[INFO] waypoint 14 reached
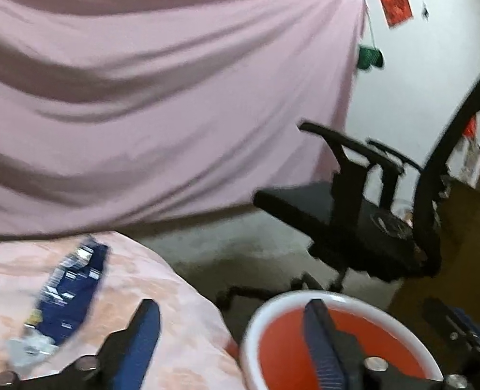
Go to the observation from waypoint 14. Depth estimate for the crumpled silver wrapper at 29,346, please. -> 137 mm
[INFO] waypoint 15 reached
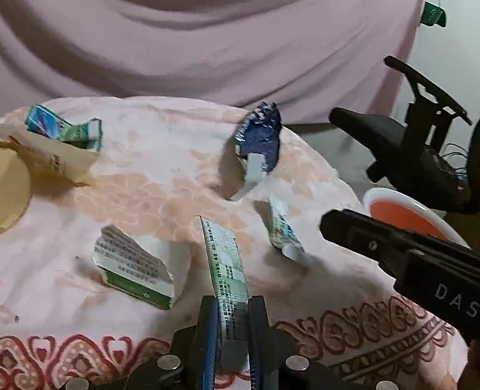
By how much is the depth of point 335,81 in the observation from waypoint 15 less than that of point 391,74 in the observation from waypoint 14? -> 296 mm
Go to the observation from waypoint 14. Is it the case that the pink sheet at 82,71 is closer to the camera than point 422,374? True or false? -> false
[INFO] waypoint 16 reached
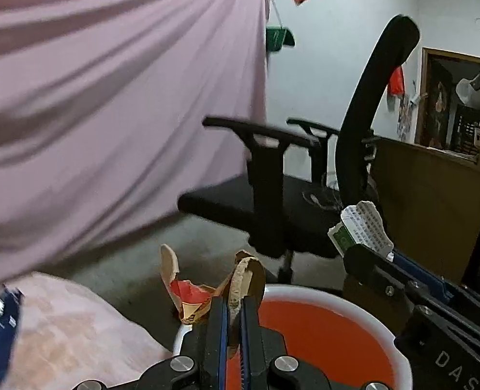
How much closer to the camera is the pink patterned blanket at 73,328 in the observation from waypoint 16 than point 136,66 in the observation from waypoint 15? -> 561 mm
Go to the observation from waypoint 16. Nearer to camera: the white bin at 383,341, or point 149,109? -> the white bin at 383,341
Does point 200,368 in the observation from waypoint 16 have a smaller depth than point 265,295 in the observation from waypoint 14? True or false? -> true
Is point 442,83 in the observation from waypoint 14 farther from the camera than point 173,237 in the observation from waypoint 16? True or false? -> true
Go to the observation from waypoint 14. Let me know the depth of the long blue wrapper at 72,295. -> 208 mm
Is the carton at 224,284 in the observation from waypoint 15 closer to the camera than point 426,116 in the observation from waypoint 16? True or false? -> true
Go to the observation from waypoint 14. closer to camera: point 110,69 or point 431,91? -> point 110,69
